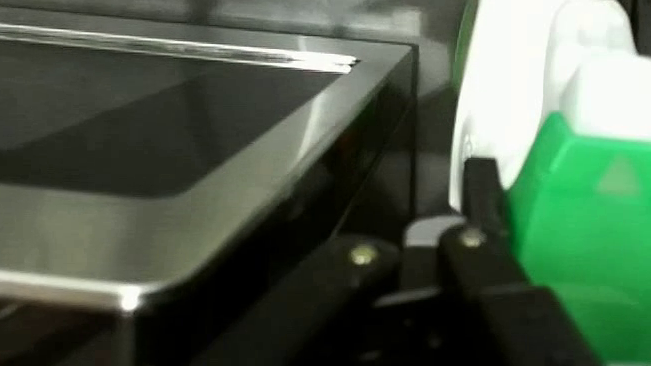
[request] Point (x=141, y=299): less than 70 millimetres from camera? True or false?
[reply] false
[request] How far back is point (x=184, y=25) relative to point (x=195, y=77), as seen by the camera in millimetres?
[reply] 112
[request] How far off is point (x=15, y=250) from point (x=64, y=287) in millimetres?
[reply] 14
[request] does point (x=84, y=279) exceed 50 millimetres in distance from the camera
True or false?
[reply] true
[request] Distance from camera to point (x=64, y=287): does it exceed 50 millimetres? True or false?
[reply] true
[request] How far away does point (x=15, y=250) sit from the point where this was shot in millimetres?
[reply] 118
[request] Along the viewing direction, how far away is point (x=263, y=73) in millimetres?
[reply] 298
